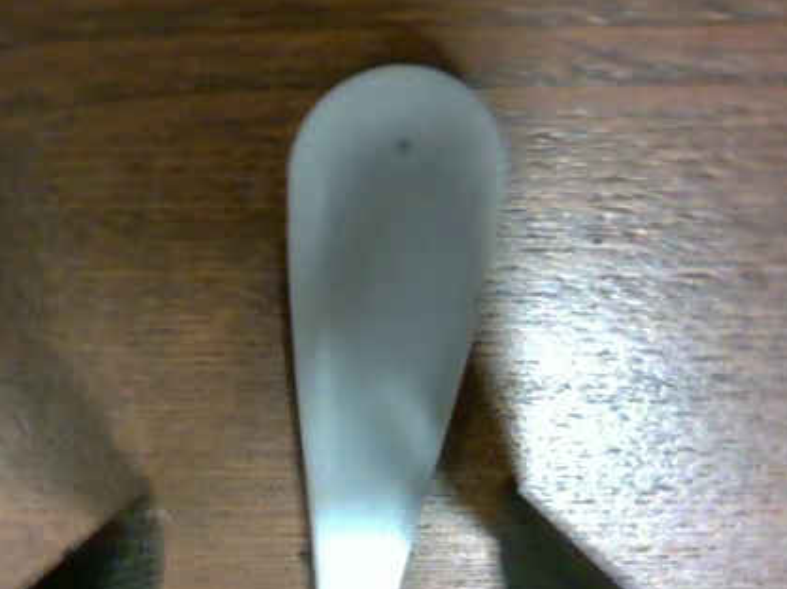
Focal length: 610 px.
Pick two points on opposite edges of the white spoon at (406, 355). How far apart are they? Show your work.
Physical span ≈ 2.1 cm
Endpoints: (295, 355), (467, 355)
Span in pixels = 467 - 295 = 172 px
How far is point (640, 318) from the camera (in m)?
0.078
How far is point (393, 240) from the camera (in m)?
0.065
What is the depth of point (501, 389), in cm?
8.4
